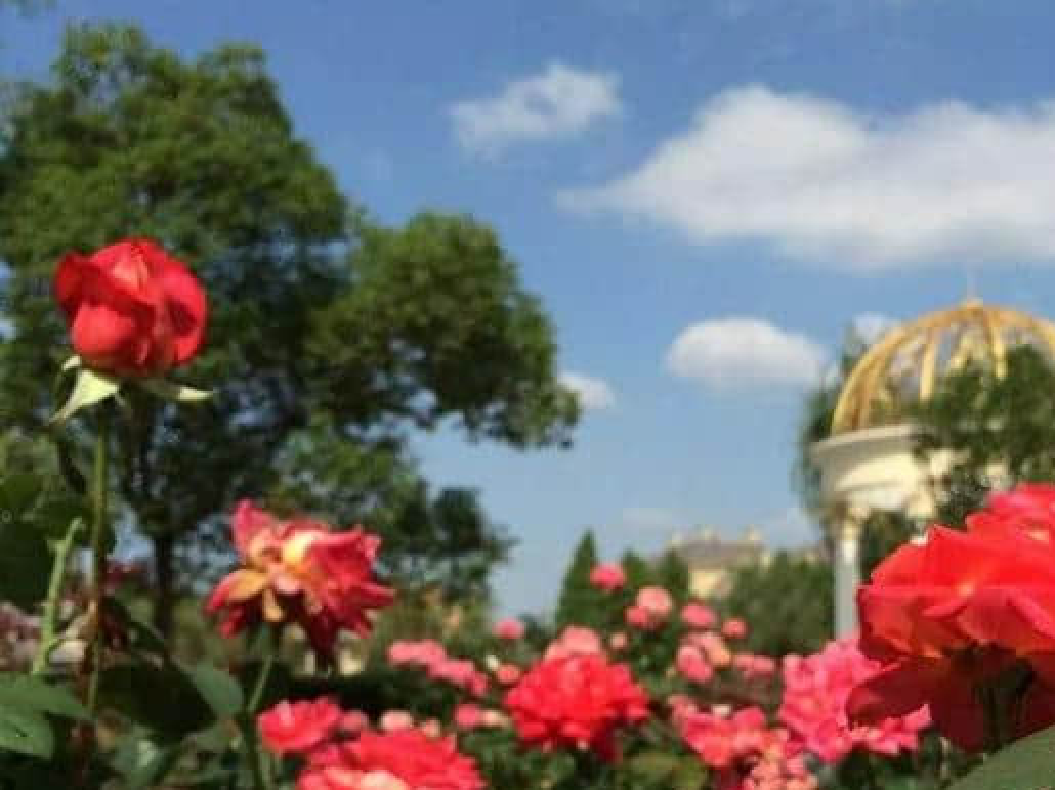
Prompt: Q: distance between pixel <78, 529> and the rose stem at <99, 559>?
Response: 30 mm

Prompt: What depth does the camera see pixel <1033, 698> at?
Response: 674 mm

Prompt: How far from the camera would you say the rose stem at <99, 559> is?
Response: 794 mm

